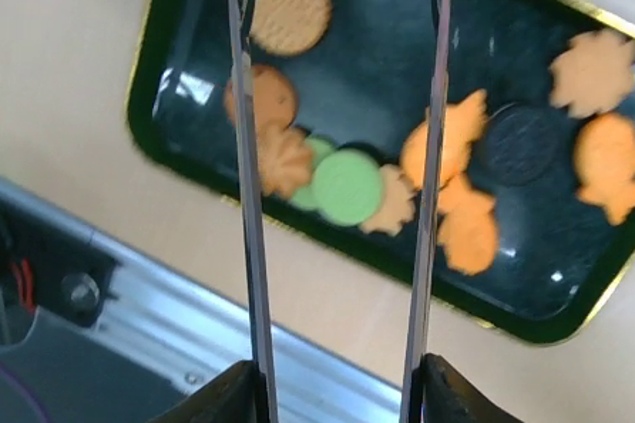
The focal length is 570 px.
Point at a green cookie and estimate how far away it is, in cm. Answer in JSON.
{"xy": [346, 185], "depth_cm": 33.6}
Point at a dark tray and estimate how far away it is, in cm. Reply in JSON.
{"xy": [362, 83], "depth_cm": 32.8}
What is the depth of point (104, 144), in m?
0.376
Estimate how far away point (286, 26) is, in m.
0.312
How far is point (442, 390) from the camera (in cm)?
11.5
